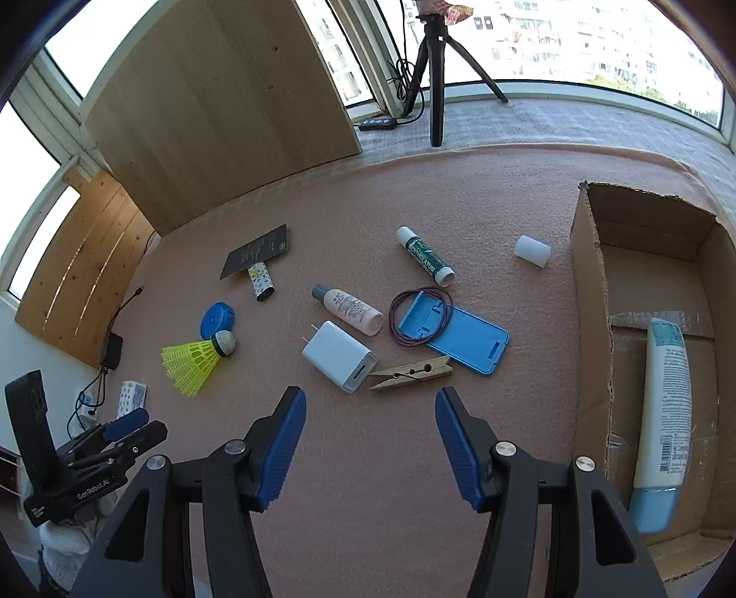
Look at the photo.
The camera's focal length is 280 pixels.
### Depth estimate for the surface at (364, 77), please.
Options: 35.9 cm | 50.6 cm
35.9 cm

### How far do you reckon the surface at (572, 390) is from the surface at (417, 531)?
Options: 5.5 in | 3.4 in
5.5 in

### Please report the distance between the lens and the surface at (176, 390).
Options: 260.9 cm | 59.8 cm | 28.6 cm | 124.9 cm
28.6 cm

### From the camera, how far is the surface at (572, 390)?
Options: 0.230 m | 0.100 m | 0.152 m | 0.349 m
0.152 m

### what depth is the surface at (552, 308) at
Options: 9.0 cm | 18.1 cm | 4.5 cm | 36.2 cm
18.1 cm

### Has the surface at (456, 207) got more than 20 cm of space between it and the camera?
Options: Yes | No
Yes

